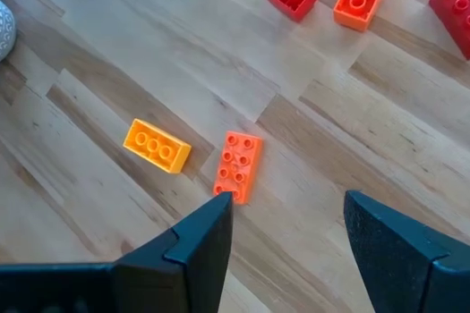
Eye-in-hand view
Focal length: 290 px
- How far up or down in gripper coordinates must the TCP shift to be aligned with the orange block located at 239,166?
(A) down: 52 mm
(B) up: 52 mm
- A
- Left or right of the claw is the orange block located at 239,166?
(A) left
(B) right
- A
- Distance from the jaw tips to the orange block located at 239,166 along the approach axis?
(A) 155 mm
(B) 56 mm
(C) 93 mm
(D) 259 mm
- A
